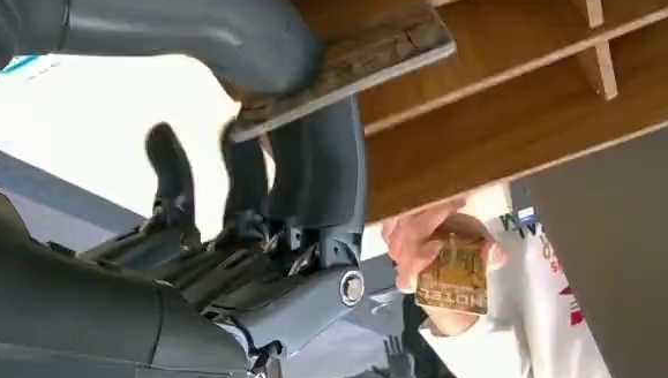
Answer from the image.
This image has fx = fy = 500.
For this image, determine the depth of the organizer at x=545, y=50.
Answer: The camera is 14.8 cm from the organizer at x=545, y=50.
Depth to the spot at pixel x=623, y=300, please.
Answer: 28.0 cm.
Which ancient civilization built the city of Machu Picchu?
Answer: Machu Picchu was built by the Inca civilization in the fifteenth century.
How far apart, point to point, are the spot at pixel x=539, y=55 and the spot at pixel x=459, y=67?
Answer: Around 2.3 cm.
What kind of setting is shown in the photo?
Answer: An indoor space with wooden shelving.
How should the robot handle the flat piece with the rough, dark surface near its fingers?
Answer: It should hold the piece with a firm but gentle grip and move it slowly to avoid striking anything nearby.
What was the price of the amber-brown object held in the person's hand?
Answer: The price of that object cannot be determined from the photo.
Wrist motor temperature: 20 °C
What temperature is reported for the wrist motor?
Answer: 20 °C.
